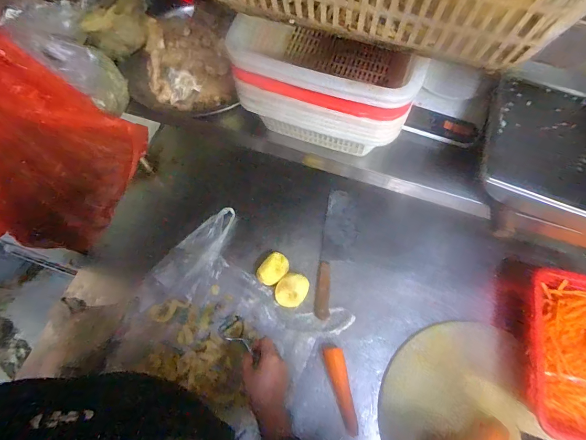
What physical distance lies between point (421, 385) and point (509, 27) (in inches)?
25.88

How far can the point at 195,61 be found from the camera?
0.55 meters

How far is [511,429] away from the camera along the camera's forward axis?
609 mm

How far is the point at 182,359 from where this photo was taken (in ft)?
2.16

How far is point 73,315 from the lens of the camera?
66.5 centimetres

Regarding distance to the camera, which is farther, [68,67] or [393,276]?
[393,276]

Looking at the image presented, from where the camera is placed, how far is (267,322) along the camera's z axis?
691mm

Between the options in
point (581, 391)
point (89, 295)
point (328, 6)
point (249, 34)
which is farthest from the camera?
point (89, 295)

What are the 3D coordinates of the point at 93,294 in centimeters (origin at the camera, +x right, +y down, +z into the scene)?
(-42.3, 15.7, 71.4)

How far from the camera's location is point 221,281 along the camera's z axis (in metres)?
0.71

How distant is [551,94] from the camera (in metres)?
0.55

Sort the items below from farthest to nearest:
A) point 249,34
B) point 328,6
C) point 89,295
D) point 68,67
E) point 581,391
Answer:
point 89,295 > point 581,391 > point 249,34 > point 68,67 > point 328,6

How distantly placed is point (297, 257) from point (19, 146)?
0.52 meters

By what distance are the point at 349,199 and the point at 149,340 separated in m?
0.52

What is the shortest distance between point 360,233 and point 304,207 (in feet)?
0.47

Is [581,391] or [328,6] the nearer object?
[328,6]

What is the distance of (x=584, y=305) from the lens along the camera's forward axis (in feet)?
2.09

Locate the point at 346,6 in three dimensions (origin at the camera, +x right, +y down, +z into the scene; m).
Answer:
(0.033, -0.131, 0.208)

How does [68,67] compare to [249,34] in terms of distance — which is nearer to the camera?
[68,67]

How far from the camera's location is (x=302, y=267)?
74.5 cm

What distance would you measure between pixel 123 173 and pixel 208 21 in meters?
0.28

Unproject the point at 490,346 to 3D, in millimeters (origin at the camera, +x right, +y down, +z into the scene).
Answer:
(395, 253, 672)

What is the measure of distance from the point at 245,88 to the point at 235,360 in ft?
1.67
